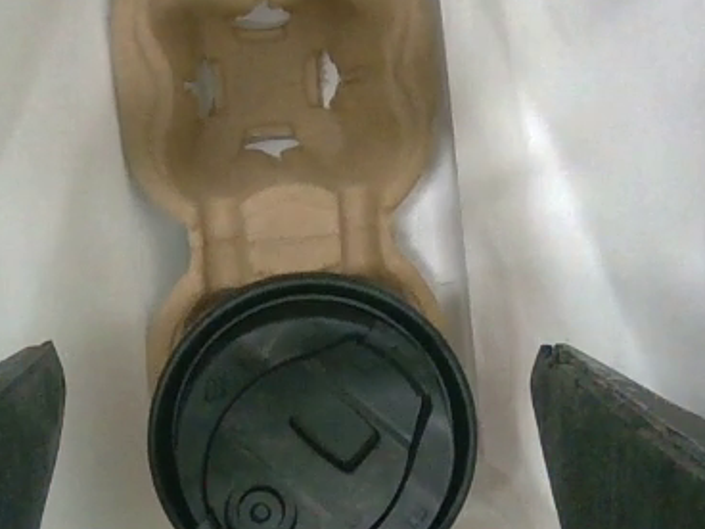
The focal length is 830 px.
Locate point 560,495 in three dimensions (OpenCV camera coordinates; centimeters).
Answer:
(3.4, 3.8, 13.7)

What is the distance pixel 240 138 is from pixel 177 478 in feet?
0.292

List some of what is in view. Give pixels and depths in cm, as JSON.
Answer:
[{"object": "cardboard carrier", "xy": [274, 73], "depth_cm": 21.7}]

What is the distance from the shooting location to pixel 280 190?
0.215 meters

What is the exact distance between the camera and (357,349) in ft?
0.669

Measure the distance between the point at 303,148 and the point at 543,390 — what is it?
99 mm

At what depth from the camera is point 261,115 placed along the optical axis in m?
0.217

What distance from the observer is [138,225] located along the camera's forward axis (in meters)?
0.221

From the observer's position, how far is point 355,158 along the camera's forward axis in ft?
0.708

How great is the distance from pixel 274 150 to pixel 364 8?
0.139ft

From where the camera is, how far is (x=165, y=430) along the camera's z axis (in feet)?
0.678

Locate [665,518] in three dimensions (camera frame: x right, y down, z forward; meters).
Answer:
(0.036, 0.030, 0.098)

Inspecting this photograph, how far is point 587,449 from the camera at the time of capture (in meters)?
0.125

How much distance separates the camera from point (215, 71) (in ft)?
0.713
